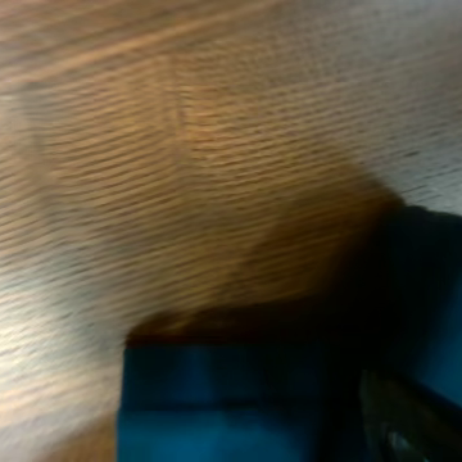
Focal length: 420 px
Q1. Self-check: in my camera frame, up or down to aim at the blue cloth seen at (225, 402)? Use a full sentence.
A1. From the wrist cam's viewpoint, getting the tool on the blue cloth seen at (225, 402) means going down.

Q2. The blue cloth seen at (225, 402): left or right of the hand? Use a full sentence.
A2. With the gripper as reference, the blue cloth seen at (225, 402) sits to the right.

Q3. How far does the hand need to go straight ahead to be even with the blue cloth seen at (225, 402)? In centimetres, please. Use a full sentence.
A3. In the gripper's forward direction, the gap from the tips to the blue cloth seen at (225, 402) measures 1.7 centimeters.

